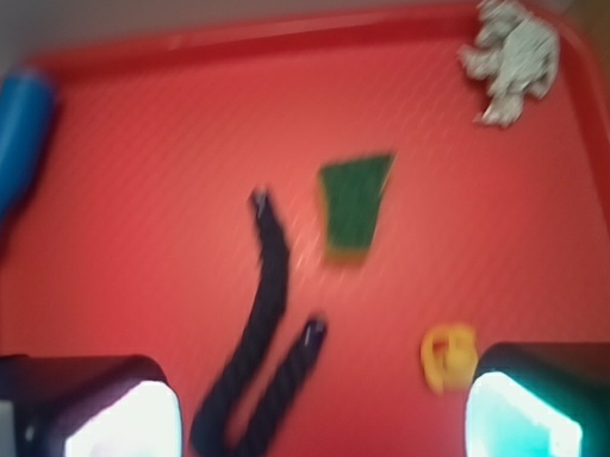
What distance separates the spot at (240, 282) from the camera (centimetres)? 22.6 cm.
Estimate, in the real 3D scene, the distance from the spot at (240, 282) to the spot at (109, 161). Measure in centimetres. 11.4 cm.
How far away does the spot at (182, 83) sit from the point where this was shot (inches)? 10.1 in.
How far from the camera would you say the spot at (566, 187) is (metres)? 0.239 m.
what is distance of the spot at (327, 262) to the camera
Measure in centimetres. 22.7 cm.
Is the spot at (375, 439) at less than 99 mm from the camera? No.
